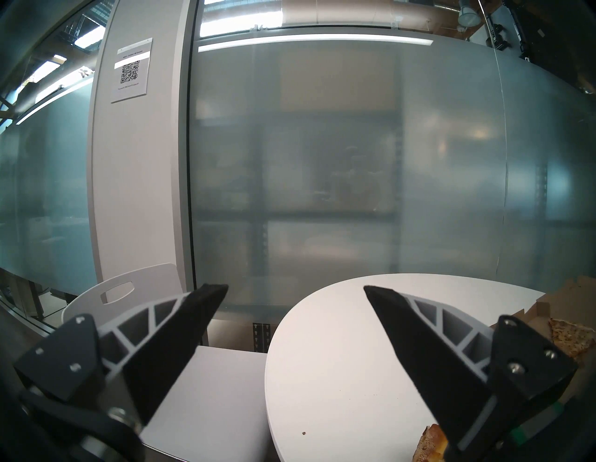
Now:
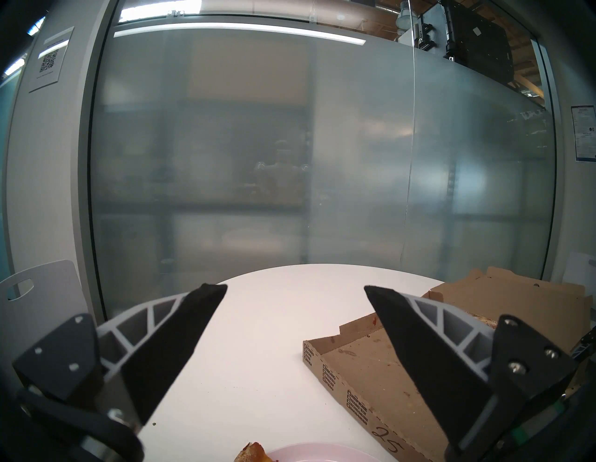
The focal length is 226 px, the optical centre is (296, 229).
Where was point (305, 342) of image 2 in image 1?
hidden
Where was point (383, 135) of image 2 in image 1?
[476, 137]
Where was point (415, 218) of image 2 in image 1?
[511, 225]
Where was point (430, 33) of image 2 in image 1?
[502, 33]
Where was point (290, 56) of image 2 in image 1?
[376, 62]
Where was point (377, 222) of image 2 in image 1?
[472, 229]
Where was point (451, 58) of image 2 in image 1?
[526, 58]
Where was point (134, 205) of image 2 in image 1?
[230, 213]
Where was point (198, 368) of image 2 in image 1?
[325, 374]
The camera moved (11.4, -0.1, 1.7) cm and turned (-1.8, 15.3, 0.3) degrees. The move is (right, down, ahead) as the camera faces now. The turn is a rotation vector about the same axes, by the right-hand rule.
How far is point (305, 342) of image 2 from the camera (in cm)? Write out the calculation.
In image 1: hidden, so can't triangulate
Estimated depth ≈ 36.1 cm
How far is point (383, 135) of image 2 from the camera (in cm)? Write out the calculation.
In image 1: (476, 137)
Lens distortion: too large to triangulate
Estimated depth ≈ 93.5 cm
